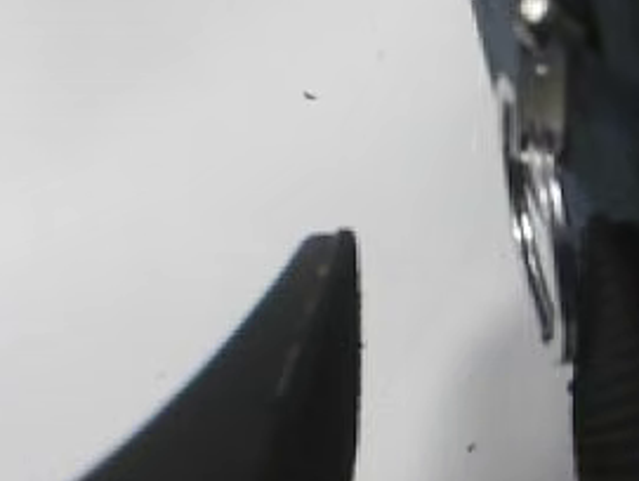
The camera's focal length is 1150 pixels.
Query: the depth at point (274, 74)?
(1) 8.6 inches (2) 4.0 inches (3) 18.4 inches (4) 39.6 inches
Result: 1
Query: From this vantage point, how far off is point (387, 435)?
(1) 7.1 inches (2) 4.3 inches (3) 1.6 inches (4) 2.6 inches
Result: 1
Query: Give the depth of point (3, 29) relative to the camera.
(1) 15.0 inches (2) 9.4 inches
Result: 2
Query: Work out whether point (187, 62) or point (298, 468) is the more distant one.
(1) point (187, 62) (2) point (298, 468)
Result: 1
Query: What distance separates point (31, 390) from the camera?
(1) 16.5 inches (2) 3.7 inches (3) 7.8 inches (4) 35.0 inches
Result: 3
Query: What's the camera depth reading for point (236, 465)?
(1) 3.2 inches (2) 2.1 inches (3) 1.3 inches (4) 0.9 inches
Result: 1
